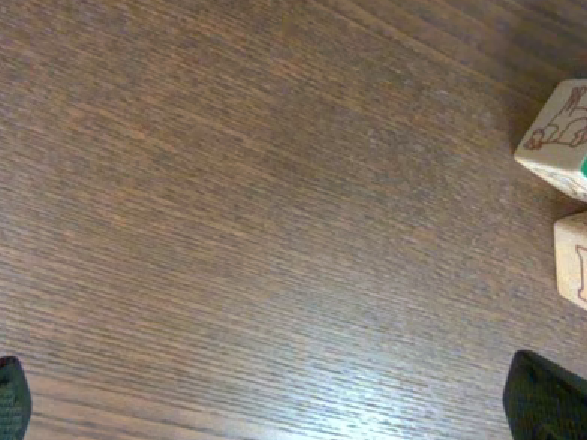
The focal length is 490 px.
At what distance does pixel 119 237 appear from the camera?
0.500ft

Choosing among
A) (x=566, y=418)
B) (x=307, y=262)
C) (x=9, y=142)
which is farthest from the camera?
(x=307, y=262)

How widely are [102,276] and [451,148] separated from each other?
0.122 metres

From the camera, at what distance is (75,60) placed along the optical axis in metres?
0.138

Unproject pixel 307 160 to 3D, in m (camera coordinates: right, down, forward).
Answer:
(0.004, -0.019, 0.156)

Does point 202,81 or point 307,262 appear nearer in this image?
point 202,81

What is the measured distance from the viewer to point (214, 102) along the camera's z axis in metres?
0.147

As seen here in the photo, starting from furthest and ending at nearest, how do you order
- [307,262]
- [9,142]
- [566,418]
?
[307,262] → [9,142] → [566,418]

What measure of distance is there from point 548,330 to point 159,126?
16.0cm

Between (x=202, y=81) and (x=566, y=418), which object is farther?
(x=202, y=81)

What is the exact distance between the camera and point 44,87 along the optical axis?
0.453ft

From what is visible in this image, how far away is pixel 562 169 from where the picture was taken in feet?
0.475

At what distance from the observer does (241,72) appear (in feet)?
0.480

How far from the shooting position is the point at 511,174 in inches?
6.67

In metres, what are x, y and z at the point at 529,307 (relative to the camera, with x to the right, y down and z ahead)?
(0.087, 0.032, 0.184)

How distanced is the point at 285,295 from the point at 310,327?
15mm

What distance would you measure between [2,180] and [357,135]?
11.1 cm

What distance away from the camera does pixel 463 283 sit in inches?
6.97

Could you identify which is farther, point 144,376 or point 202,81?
point 144,376

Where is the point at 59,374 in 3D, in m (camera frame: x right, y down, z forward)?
(-0.079, 0.052, 0.161)

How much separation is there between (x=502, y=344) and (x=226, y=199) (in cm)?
11.7

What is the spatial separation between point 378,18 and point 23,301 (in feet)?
0.471

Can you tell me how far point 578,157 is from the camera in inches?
5.50
